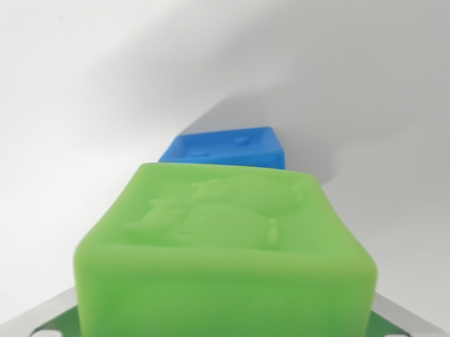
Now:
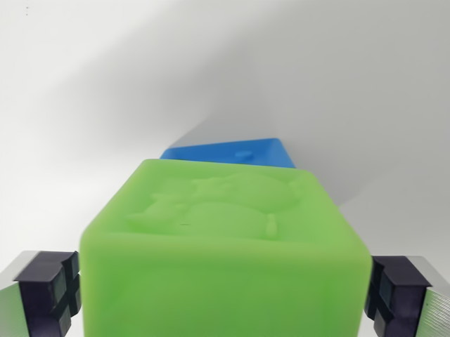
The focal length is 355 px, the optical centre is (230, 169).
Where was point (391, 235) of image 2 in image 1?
[370, 211]
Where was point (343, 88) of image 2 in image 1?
[326, 83]
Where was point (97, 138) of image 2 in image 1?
[115, 127]
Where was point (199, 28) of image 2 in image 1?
[203, 33]
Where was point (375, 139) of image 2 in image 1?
[354, 127]
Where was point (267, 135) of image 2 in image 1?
[261, 124]
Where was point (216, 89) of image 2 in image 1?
[217, 85]
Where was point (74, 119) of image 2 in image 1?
[96, 110]
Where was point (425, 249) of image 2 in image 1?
[400, 223]
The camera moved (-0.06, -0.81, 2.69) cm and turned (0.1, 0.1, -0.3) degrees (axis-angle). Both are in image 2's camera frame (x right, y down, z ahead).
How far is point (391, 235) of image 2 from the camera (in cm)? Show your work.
Match in image 1: (370, 211)
Lens distortion: small
Without the rotation = (370, 211) rotated by (-0.1, -0.1, 0.3) degrees = (369, 212)
Parallax in y = 212 − 235 = -23 px
Pixels from centre = 212 − 169 = 43 px
Depth = (focal length × move down − pixels from centre × move ahead) ÷ parallax = (355 × (-0.81) − 43 × 2.69) ÷ (-23) = (-287.55 − 115.67) ÷ (-23) = -403.22 ÷ (-23) = 17.5 cm
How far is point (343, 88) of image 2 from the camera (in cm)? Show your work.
Match in image 1: (326, 83)
Lens distortion: small
Without the rotation = (326, 83) rotated by (-0.1, -0.1, 0.3) degrees = (326, 84)
Parallax in x = 326 − 343 = -17 px
Pixels from centre = 326 − 230 = 96 px
Depth = (focal length × move right − pixels from centre × move ahead) ÷ parallax = (355 × (-0.06) − 96 × 2.69) ÷ (-17) = (-21.3 − 258.24) ÷ (-17) = -279.54 ÷ (-17) = 16.4 cm
